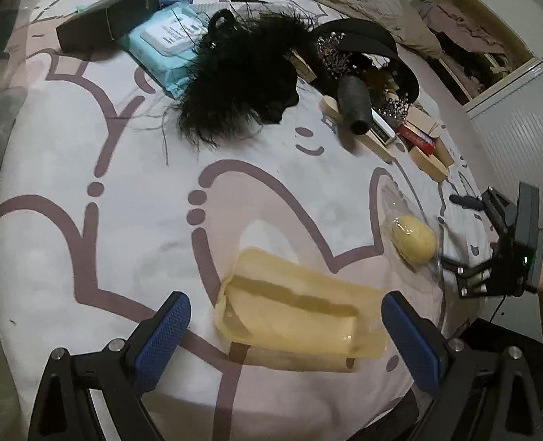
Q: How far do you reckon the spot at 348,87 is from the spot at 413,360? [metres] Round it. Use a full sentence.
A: The real-world distance between the spot at 348,87 and the spot at 413,360 is approximately 0.30 m.
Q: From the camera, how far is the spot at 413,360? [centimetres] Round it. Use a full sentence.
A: The estimated depth of the spot at 413,360 from the camera is 7 cm.
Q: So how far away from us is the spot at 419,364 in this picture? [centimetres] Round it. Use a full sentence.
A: From the lens, the spot at 419,364 is about 6 cm away.
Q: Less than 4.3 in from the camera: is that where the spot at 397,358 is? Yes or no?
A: No
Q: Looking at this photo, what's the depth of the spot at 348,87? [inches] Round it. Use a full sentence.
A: The spot at 348,87 appears at a camera distance of 10 in.
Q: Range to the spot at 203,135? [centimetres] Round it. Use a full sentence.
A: Measured from the camera, the spot at 203,135 is 19 cm away.
